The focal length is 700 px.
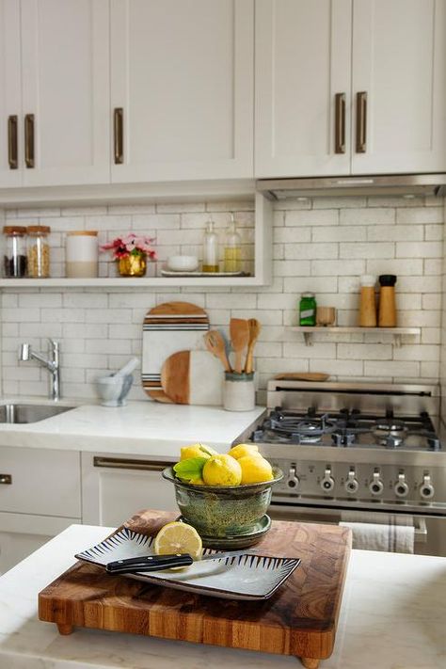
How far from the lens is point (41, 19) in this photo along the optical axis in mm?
2914

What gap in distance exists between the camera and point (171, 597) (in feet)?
3.61

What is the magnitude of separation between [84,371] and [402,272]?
5.08ft

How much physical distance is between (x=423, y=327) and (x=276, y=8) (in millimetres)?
1404

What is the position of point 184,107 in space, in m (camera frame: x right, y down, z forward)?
(-0.15, -0.90, 2.78)

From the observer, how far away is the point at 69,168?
2.93 meters

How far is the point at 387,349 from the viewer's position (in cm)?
303

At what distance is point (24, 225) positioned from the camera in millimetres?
3443

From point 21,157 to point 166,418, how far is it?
1.27 m

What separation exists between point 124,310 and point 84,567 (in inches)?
85.6

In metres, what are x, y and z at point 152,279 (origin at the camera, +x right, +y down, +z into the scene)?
(-0.30, -0.23, 3.00)

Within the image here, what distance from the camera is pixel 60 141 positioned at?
2.94m

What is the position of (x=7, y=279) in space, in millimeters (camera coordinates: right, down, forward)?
(-975, -248, 3191)

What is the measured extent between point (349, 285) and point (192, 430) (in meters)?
0.99

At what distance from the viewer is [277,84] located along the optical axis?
268cm

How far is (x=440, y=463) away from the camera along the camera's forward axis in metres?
2.33

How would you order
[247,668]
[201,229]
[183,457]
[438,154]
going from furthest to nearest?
[201,229], [438,154], [183,457], [247,668]

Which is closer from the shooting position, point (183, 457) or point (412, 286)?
point (183, 457)

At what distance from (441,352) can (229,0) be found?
1.64 metres

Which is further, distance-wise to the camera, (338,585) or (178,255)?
(178,255)

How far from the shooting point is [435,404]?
2.93 metres

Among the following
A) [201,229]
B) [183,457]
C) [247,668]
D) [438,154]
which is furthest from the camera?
[201,229]

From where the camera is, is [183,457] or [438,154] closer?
[183,457]
